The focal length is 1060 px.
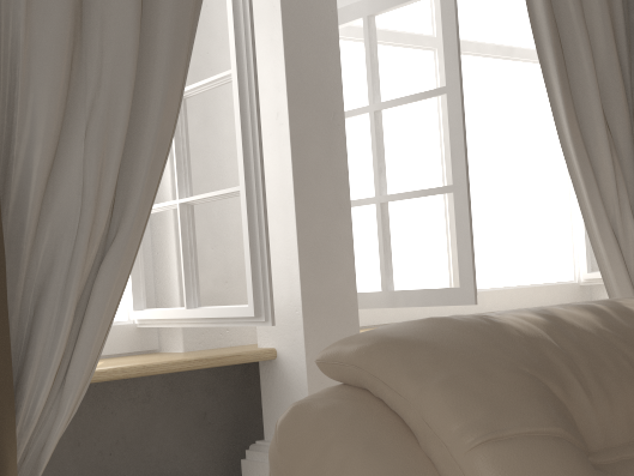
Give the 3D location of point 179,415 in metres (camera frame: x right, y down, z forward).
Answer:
(-0.38, 0.49, 2.93)

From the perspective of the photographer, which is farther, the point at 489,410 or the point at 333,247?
the point at 333,247

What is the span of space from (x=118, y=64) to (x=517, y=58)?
2.48 meters

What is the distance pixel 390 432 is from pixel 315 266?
1.21 meters

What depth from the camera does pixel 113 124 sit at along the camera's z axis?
6.61ft

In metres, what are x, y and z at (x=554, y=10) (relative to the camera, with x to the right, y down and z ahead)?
(0.66, -0.63, 3.03)

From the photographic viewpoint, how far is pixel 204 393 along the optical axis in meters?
2.99

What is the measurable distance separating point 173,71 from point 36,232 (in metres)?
0.43

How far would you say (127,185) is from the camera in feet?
6.84

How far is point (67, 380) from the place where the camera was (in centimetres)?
193

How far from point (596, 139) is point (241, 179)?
1151 millimetres

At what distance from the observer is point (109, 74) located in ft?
6.64

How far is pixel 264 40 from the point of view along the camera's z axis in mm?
2859

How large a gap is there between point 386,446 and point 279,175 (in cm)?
133

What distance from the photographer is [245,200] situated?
2.44 meters

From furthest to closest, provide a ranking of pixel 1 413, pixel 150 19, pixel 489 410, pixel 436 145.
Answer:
pixel 436 145 > pixel 150 19 > pixel 1 413 > pixel 489 410

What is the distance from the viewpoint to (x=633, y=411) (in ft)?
5.78

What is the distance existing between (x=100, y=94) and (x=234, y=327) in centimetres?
120

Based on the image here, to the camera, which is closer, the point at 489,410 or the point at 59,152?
the point at 489,410

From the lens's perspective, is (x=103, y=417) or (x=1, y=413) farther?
(x=103, y=417)

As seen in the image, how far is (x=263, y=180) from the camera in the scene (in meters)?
2.44

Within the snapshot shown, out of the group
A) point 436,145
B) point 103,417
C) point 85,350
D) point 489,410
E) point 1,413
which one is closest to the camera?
point 489,410

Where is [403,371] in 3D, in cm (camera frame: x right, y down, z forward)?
(13, 21, 164)
